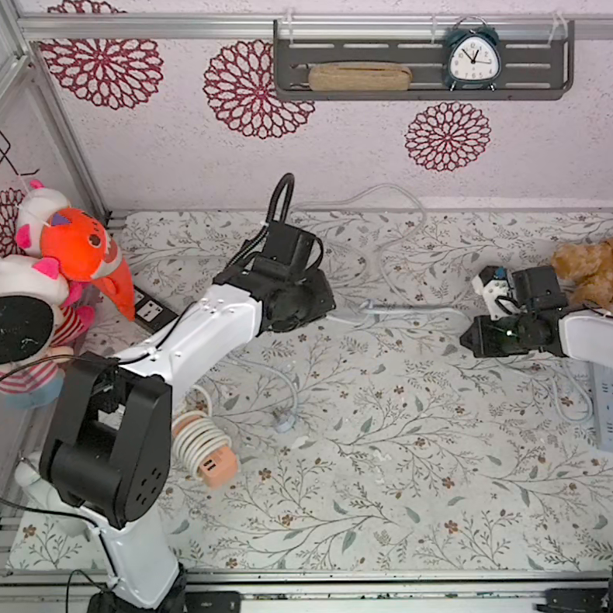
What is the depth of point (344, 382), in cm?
98.7
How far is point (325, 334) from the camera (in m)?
1.048
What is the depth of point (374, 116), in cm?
111.3
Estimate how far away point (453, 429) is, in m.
0.931
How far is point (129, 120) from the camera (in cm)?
110.5
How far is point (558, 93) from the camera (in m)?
0.958
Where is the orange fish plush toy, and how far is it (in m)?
(81, 248), 0.906 m
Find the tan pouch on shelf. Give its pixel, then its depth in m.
(323, 76), 0.896 m
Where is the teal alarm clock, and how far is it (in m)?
(466, 65), 0.917 m
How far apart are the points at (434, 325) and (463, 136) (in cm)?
38.4
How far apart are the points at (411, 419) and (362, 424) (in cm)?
8.0
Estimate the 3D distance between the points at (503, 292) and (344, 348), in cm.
29.5
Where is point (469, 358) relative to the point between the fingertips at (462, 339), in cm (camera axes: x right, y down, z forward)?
1.3, 3.4, 1.0
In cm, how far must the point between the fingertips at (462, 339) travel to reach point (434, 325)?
7.0
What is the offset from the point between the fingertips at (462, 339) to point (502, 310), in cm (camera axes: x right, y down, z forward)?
4.6, -5.7, -8.6
